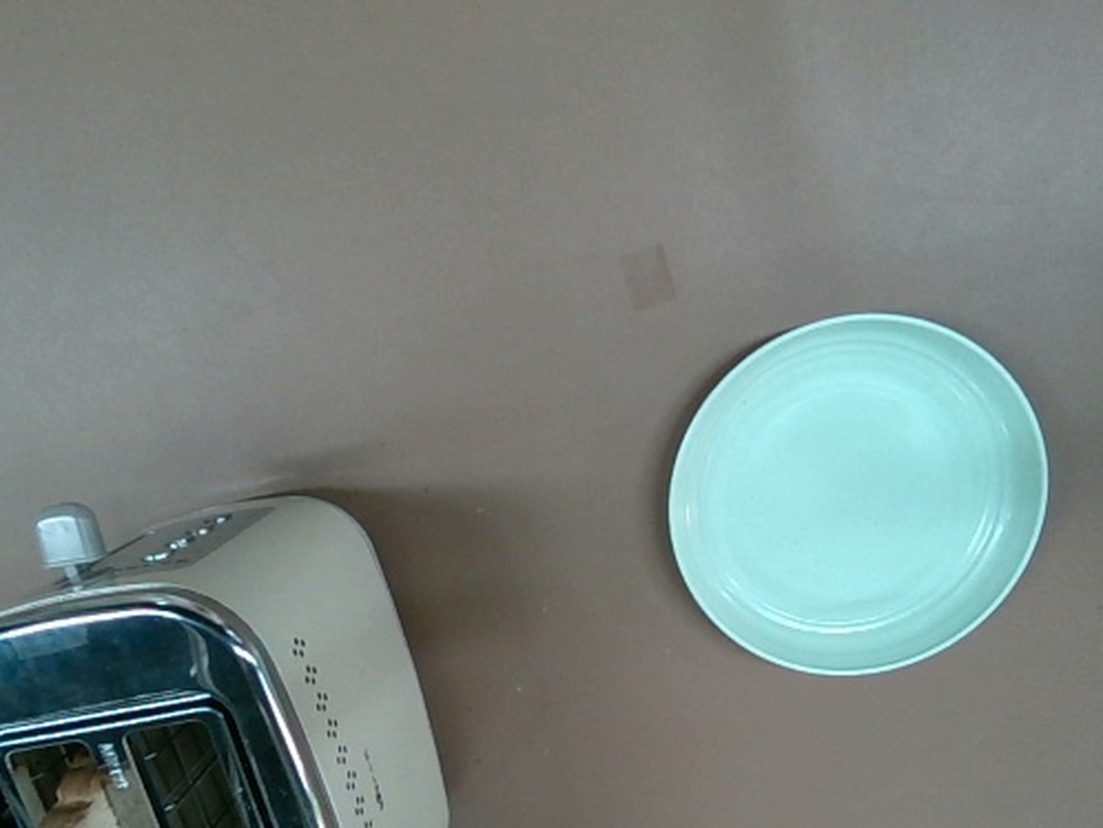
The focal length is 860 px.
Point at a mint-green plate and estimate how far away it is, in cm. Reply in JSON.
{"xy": [860, 481], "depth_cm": 47.2}
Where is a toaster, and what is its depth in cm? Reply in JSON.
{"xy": [220, 665], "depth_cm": 32.8}
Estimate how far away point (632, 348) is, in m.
0.465
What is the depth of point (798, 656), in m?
0.494
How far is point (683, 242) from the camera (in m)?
0.448
